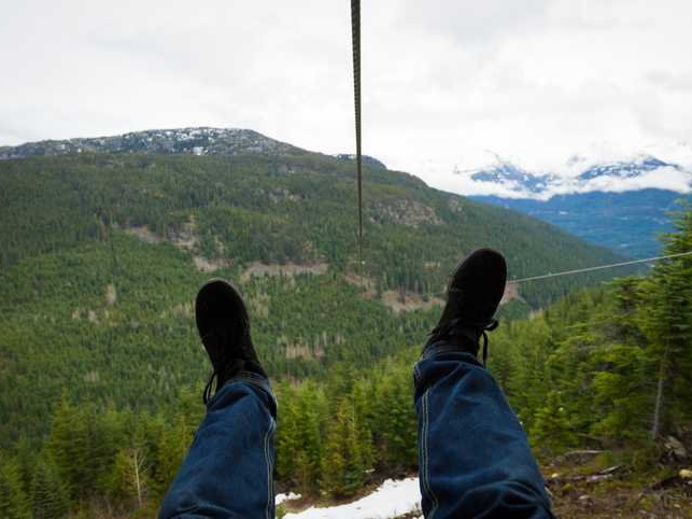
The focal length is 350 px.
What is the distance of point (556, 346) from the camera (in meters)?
16.8

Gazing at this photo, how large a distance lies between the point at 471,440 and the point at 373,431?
2097 centimetres

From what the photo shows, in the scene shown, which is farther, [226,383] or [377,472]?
[377,472]

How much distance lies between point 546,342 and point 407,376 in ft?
23.4

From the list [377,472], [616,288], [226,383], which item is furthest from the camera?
[377,472]

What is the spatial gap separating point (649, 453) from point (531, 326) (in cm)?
2038

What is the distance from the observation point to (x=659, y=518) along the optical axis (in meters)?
2.43

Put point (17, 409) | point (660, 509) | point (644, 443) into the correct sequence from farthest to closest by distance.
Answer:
point (17, 409)
point (644, 443)
point (660, 509)

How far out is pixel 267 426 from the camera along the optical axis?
5.78 ft

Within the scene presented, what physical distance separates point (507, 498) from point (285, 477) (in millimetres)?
21470

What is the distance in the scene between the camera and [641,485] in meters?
3.37

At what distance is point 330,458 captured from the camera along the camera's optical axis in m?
16.8

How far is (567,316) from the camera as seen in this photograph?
23453 mm

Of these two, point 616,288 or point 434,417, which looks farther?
point 616,288

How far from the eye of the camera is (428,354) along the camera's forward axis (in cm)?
202

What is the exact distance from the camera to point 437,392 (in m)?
1.66

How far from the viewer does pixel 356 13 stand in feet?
3.21

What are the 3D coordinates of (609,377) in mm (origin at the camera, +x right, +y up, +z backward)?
(5413, -2428, -7130)

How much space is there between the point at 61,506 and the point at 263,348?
6030 centimetres

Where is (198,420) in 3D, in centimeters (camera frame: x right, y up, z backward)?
(-735, -805, -1743)

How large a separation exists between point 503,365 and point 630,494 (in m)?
15.7

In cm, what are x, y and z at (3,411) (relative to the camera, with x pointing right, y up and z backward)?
(-5715, -2552, -5853)

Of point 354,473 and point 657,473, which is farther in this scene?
point 354,473
